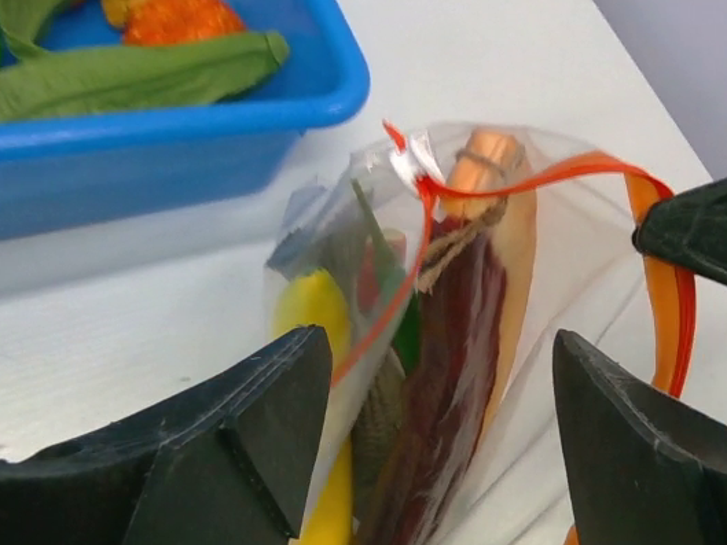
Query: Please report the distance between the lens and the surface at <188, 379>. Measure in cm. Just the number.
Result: 37.2
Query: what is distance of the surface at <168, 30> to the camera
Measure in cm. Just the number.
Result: 40.5
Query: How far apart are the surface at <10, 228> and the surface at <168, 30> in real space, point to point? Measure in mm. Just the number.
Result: 155
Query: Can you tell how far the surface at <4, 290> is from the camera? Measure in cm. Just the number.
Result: 36.5
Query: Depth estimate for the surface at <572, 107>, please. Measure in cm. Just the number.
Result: 60.5
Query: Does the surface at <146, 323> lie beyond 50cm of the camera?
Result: no
